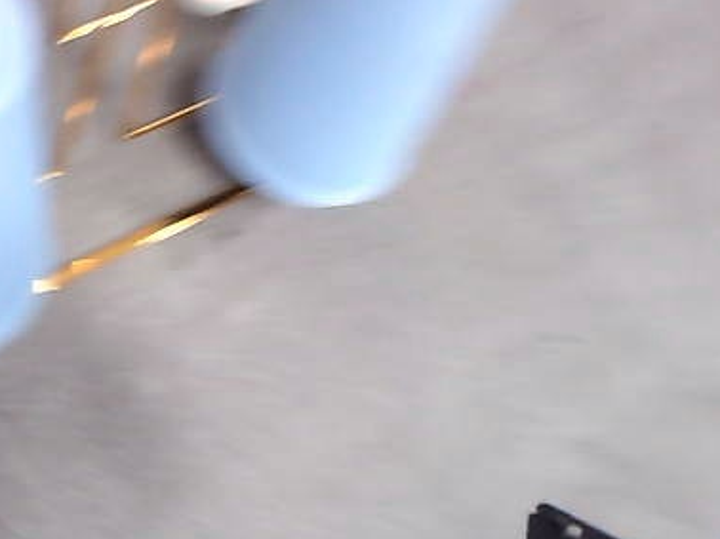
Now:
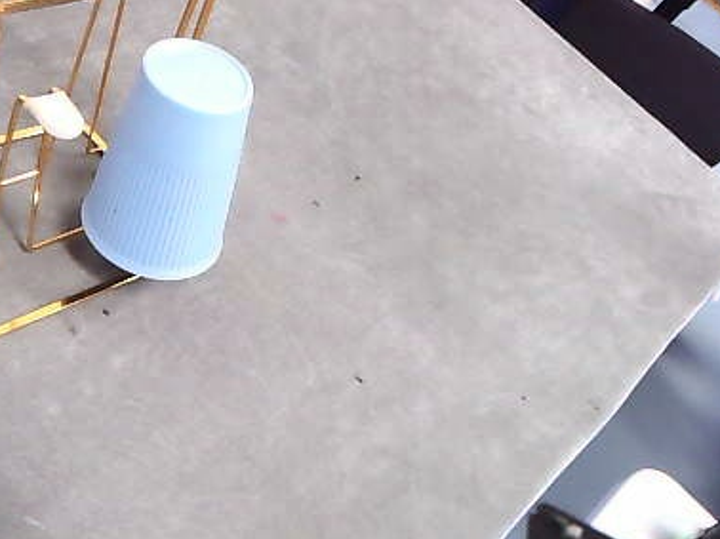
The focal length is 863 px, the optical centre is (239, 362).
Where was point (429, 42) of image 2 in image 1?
out of view
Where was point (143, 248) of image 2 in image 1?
[298, 158]
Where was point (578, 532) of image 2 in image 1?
on the gripper
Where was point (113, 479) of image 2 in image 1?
[230, 489]
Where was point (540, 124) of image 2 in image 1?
out of view
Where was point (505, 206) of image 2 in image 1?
out of view
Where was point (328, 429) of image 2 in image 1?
[512, 414]
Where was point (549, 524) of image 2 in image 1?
on the gripper
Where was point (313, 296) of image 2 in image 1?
[503, 210]
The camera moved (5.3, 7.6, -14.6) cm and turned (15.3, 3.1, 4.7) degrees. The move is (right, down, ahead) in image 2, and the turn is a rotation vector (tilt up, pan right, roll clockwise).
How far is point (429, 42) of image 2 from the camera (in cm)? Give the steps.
Same point in image 1: out of view, so can't triangulate
Depth ≈ 79.5 cm
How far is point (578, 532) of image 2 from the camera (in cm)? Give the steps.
Same point in image 1: it moves with the camera, so can't triangulate
Depth ≈ 11.8 cm
